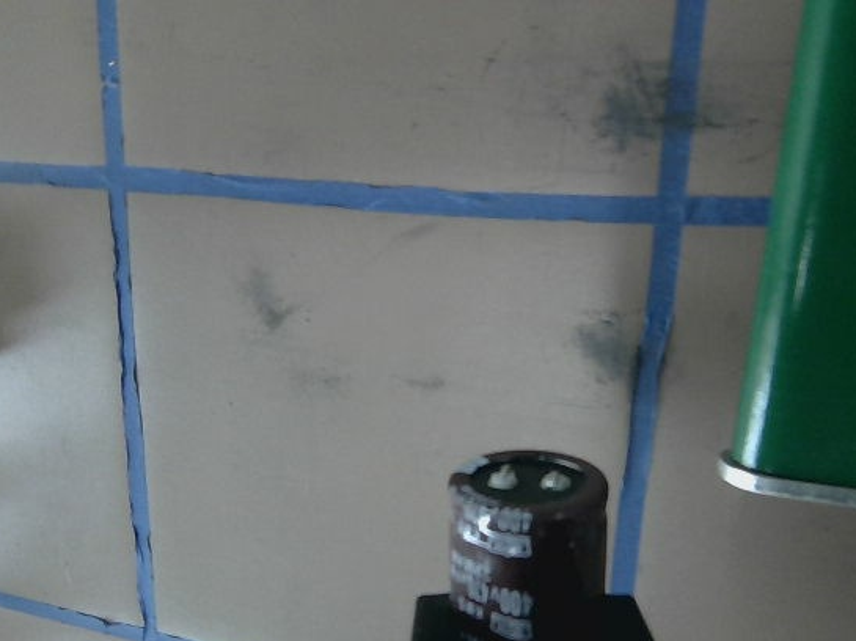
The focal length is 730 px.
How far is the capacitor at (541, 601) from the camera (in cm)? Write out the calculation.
Physical size ≈ 2.8 cm
Edge pixels: (451, 601), (599, 601)
Size in the image = 599 − 451 = 148 px
Depth = focal length × physical size / size in the image = 730 × 2.8 / 148 = 13.8 cm
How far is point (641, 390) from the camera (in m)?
0.28
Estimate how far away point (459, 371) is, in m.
0.30
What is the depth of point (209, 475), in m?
0.35
